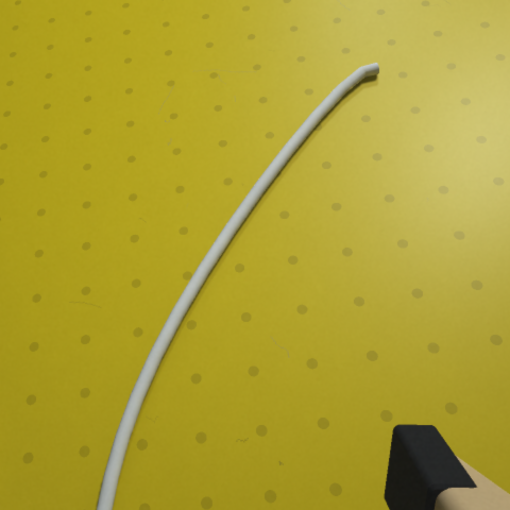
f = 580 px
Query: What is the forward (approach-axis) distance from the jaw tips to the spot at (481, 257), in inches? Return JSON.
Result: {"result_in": 2.9}
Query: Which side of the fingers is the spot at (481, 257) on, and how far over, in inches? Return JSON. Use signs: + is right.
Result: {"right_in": 3.2}
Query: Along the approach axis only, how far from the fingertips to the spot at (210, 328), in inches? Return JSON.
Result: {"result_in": 2.8}
